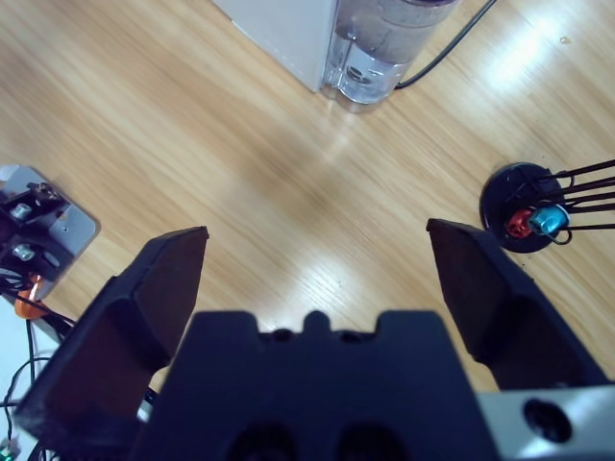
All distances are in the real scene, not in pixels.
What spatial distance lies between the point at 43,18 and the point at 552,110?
623mm

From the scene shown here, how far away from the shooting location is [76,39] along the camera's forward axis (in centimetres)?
30.9

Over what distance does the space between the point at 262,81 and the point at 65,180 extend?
0.245m

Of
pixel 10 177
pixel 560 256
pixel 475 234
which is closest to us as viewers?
pixel 475 234

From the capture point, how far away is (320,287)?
13.20 inches

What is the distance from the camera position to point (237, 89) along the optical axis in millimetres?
325

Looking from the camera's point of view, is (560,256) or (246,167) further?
(560,256)

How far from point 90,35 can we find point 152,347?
1.330 ft

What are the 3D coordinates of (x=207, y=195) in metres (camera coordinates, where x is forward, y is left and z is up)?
(0.324, 0.123, 0.055)

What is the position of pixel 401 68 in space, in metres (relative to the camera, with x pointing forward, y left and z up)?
(0.255, -0.077, 0.157)

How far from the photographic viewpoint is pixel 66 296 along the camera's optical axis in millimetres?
312

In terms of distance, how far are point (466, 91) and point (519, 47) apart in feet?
0.314

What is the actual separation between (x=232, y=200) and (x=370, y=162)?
168mm

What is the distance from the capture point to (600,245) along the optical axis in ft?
1.196

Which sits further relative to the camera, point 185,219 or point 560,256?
point 560,256

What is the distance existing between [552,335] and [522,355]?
1.3cm

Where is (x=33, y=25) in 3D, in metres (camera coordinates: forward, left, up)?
(0.305, 0.326, 0.252)

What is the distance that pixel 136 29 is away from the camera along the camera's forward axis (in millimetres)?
315

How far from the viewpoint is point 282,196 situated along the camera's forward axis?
1.085 ft

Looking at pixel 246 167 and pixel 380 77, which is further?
pixel 246 167

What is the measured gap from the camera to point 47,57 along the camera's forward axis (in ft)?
1.007

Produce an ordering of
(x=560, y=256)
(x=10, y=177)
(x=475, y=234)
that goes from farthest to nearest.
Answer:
(x=560, y=256), (x=10, y=177), (x=475, y=234)

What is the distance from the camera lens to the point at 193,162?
32.2 cm
